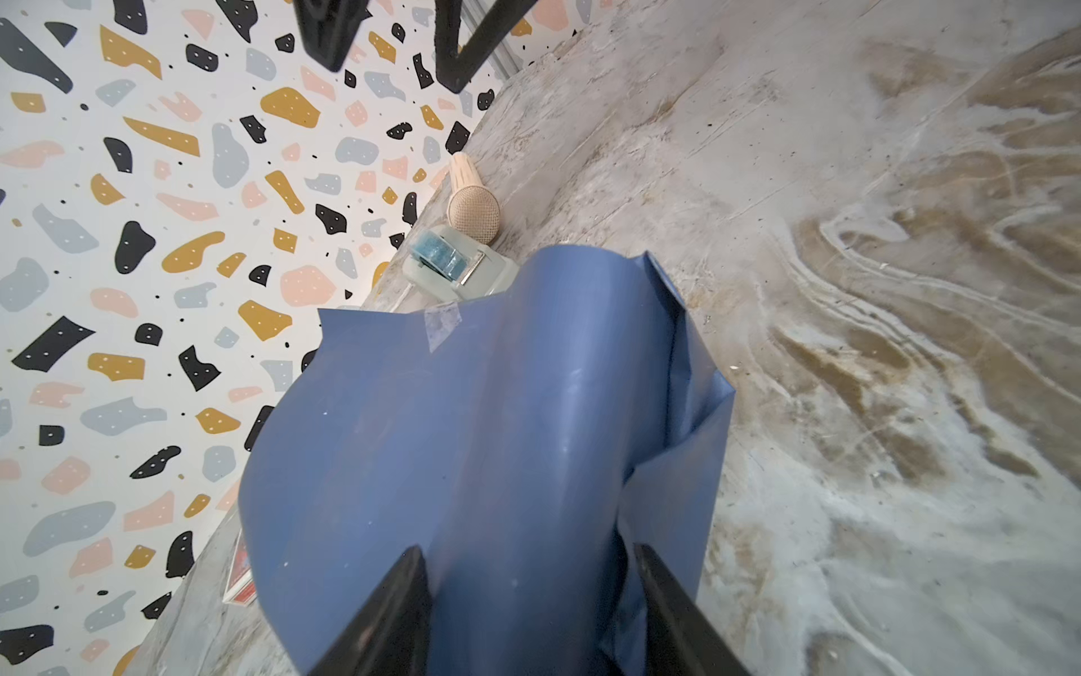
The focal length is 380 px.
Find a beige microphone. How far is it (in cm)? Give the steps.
Pixel: (470, 207)
Edges: (450, 196), (496, 199)
Apparent size = √((496 - 450)² + (199 - 196)²) = 46 px
Physical size ≈ 4.1 cm
Distance = focal length · physical size / apparent size = 380 · 4.1 / 46 = 33.9 cm
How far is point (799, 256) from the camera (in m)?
0.17
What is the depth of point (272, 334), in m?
0.48
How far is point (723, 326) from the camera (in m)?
0.17
